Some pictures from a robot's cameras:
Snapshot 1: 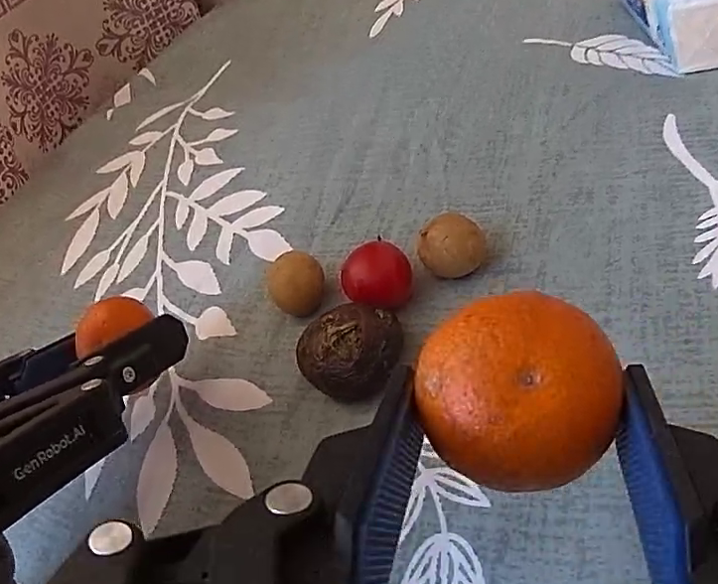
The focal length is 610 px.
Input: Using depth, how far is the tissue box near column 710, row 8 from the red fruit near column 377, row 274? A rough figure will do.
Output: ~22cm
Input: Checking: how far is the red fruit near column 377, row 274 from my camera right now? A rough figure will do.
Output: ~24cm
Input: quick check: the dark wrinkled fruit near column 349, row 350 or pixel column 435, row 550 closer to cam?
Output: pixel column 435, row 550
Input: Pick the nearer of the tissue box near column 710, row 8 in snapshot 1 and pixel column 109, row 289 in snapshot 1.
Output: the tissue box near column 710, row 8 in snapshot 1
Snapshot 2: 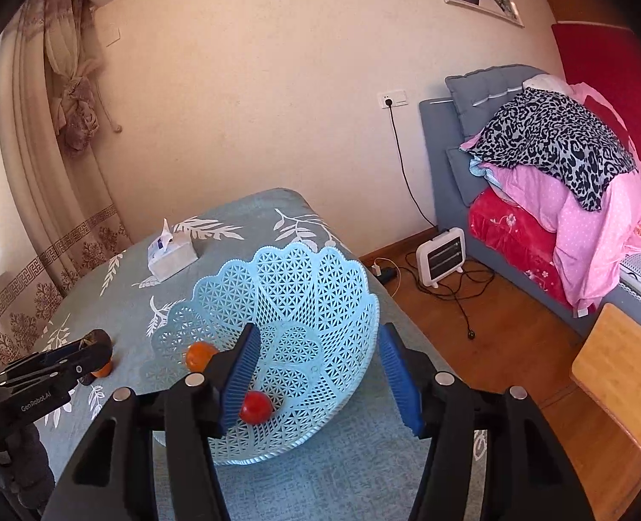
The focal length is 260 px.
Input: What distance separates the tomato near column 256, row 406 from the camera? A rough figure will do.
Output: ~16cm
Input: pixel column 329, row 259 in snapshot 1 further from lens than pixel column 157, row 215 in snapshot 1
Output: no
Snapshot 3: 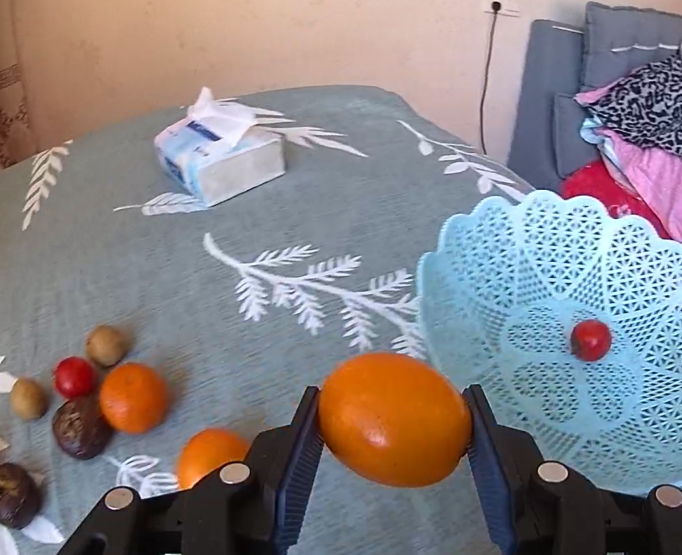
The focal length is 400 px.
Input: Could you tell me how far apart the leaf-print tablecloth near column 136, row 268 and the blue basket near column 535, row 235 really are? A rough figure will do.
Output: ~31cm
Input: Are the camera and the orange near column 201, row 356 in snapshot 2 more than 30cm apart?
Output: no
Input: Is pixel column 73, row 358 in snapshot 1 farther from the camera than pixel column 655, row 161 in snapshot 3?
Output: no
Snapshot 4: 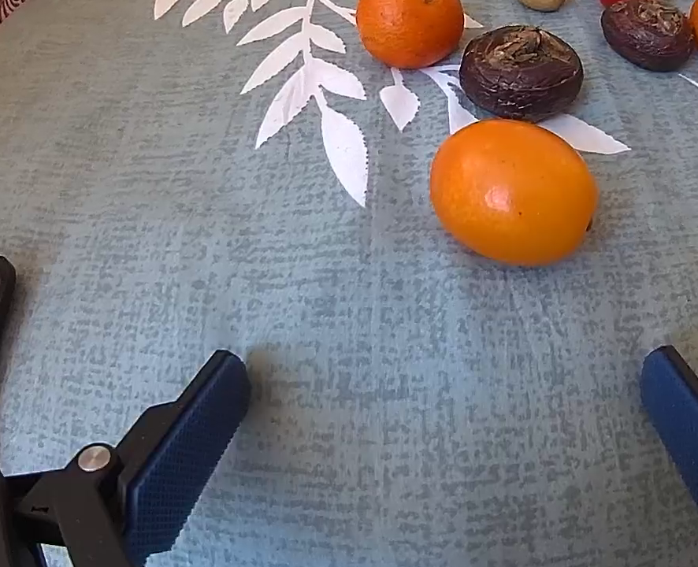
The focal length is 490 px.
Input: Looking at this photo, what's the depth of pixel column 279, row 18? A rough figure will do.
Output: ~20cm
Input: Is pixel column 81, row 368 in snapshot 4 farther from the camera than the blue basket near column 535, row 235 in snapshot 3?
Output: no
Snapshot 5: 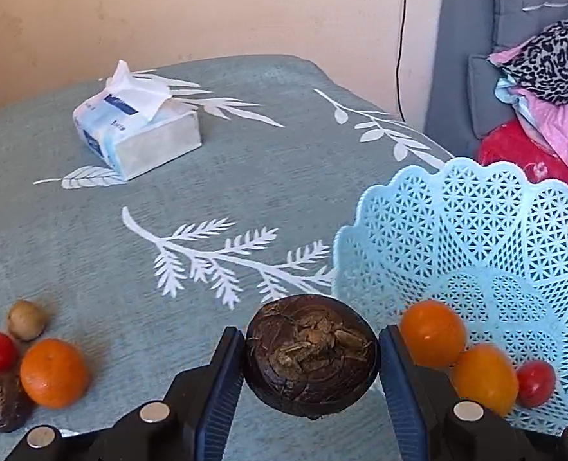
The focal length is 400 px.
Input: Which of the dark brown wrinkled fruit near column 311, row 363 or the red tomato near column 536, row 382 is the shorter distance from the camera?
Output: the dark brown wrinkled fruit
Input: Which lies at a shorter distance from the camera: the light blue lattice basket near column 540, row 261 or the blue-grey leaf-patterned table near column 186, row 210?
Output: the light blue lattice basket
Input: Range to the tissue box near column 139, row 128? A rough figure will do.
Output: ~33cm
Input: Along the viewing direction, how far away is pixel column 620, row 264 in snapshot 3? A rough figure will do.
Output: ~25cm
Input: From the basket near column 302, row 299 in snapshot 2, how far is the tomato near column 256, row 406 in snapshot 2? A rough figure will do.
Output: ~12cm
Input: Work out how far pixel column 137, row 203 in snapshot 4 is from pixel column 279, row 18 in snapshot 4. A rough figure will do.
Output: ~11cm
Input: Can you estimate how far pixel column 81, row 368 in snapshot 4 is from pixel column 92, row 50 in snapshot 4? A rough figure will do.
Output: ~17cm
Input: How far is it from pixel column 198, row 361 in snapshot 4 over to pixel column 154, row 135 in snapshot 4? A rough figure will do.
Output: ~10cm
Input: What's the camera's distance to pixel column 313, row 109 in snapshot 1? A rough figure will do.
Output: ~38cm
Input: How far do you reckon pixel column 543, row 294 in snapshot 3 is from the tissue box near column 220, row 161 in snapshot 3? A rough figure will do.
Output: ~29cm
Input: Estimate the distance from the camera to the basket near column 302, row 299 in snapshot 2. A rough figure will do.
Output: ~26cm
